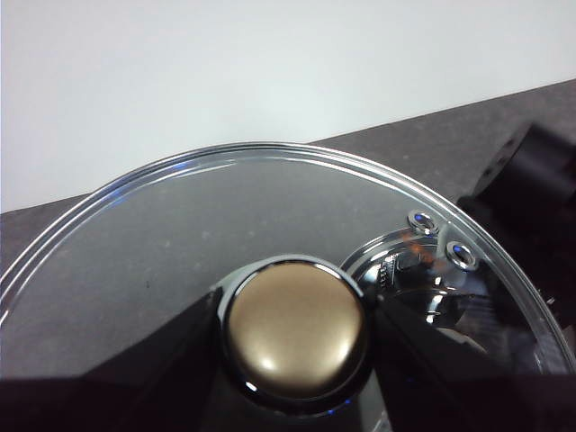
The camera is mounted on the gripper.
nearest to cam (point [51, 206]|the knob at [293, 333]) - The knob at [293, 333]
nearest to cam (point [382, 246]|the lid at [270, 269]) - The lid at [270, 269]
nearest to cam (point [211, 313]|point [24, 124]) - Point [211, 313]
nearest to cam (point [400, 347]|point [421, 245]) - Point [400, 347]
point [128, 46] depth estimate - 670 millimeters
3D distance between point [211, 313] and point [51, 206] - 855 millimeters
